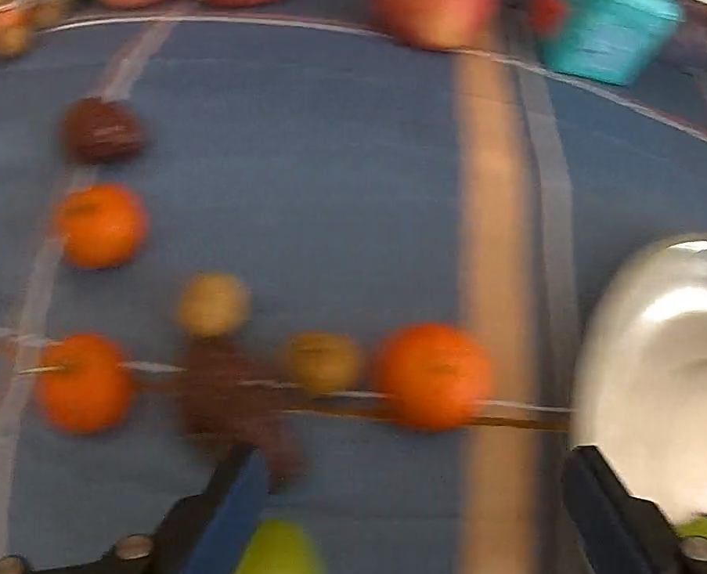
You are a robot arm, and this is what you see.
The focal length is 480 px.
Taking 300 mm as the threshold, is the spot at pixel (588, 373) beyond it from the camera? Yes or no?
no

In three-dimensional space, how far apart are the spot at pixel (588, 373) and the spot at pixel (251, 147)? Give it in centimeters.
17.6

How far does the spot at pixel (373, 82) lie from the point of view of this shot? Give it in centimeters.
24.6

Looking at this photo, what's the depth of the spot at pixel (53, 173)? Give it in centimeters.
20.3

